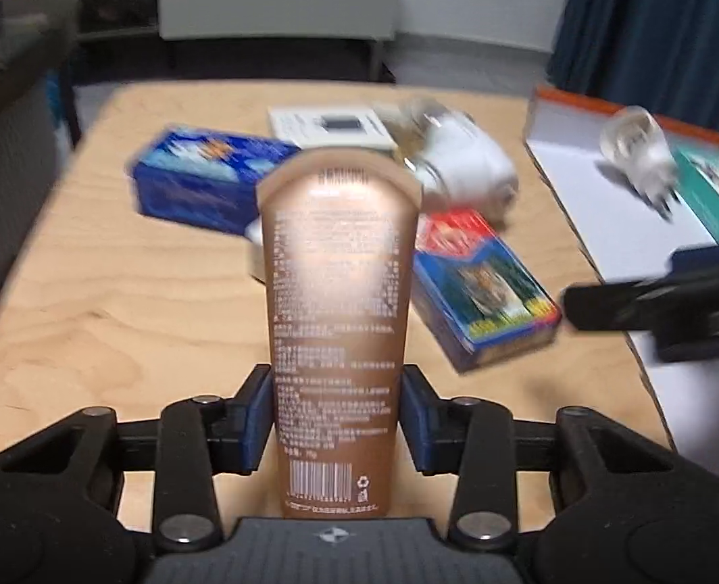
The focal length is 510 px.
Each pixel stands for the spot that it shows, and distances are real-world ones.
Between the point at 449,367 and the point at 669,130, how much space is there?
13.75 inches

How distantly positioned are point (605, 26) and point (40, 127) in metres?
1.615

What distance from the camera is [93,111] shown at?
113.9 centimetres

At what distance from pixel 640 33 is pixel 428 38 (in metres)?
0.788

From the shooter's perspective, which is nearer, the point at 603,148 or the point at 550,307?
the point at 550,307

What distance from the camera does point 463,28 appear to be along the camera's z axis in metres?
1.683

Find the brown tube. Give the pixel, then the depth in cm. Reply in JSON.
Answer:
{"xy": [336, 315], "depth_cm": 13.5}

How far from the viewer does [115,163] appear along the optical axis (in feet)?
1.034

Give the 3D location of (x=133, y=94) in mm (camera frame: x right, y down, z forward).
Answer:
(-204, -177, 398)

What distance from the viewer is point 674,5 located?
1.107 metres

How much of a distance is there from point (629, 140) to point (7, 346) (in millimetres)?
450

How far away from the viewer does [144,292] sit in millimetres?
236

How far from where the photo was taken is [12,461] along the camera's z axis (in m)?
0.071

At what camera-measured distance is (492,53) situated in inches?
69.30

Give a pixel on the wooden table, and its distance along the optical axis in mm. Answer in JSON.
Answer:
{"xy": [124, 301], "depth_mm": 230}

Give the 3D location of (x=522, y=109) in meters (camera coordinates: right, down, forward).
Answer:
(0.164, -0.180, 0.461)

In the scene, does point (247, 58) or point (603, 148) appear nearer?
point (603, 148)

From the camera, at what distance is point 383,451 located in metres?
0.145

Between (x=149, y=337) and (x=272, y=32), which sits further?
(x=272, y=32)
